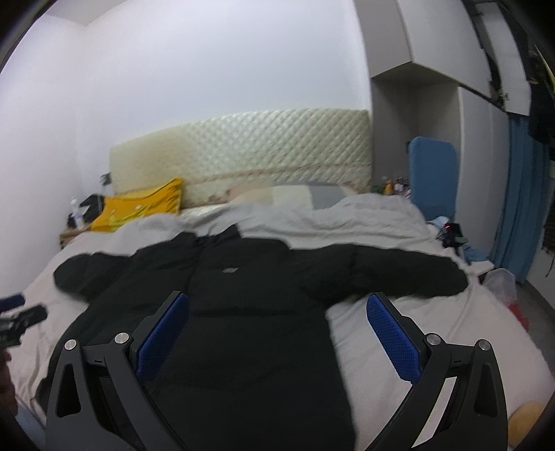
Which sits closer to the camera, the spot at pixel (191, 133) or the spot at pixel (417, 332), in this frame?

the spot at pixel (417, 332)

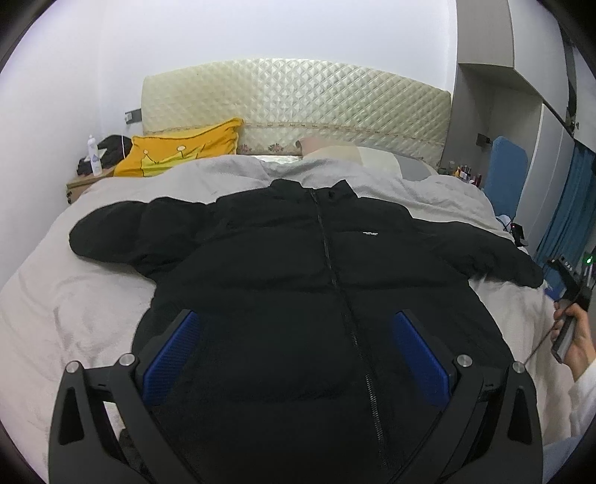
Which sits closer to the camera, the spot at pixel (248, 336) or the spot at pixel (484, 188), in this frame?

the spot at pixel (248, 336)

